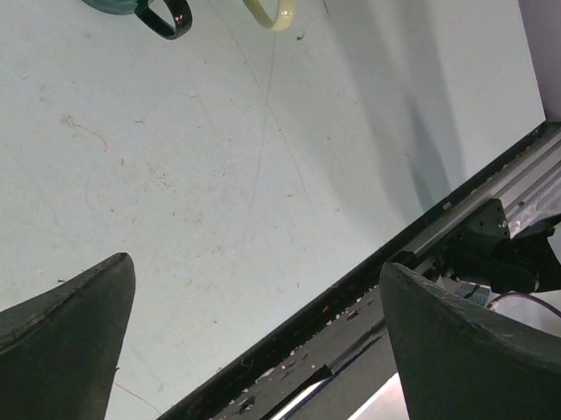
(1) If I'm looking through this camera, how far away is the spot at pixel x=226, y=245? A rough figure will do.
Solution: 41 cm
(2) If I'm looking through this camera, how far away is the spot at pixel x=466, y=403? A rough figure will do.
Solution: 8 cm
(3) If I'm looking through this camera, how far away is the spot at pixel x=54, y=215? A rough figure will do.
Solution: 33 cm
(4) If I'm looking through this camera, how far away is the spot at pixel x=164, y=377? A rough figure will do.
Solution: 39 cm
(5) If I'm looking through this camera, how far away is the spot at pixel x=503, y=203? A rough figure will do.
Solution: 61 cm
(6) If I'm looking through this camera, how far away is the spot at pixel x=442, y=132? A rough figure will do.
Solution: 55 cm
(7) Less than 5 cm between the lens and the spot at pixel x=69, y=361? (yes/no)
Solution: no
